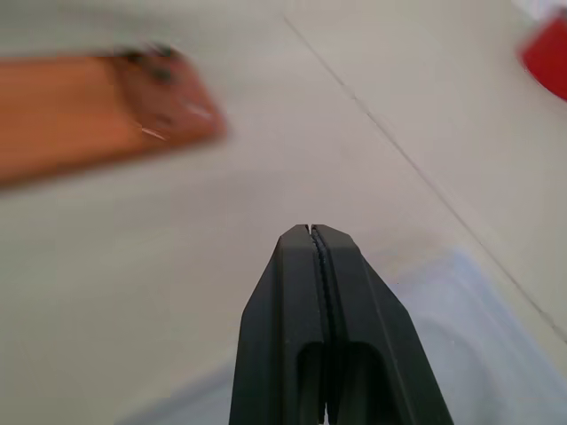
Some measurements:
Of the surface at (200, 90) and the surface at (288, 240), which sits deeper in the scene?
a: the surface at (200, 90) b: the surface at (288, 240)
a
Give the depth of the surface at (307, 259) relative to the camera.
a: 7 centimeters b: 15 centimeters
a
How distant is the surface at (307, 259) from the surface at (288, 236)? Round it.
1 centimeter
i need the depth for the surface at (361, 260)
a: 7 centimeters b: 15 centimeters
a
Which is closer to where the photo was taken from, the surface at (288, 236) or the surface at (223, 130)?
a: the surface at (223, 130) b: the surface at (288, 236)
b
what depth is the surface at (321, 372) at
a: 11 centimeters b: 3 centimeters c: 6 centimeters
c
